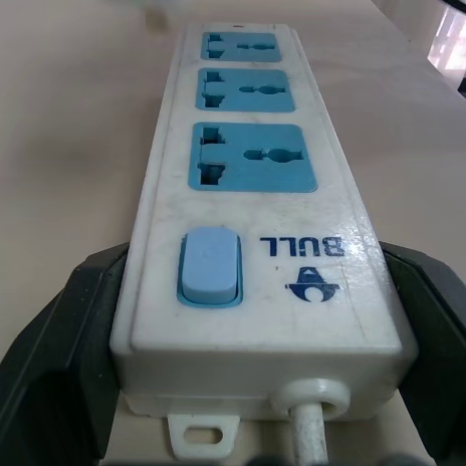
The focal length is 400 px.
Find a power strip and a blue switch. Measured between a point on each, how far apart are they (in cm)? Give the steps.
Power strip: at (260, 310), depth ≈ 7.5 cm
Blue switch: at (211, 254), depth ≈ 8.0 cm
Gap across the image ≈ 1.4 cm
Depth gap = 8.0 - 7.5 = 0.5 cm
Total distance = sqrt(gap across the image^2 + depth gap^2) = sqrt(1.4^2 + 0.5^2) = 1.5 cm
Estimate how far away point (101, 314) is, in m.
0.072
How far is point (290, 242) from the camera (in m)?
0.086
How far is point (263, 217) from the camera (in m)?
0.092
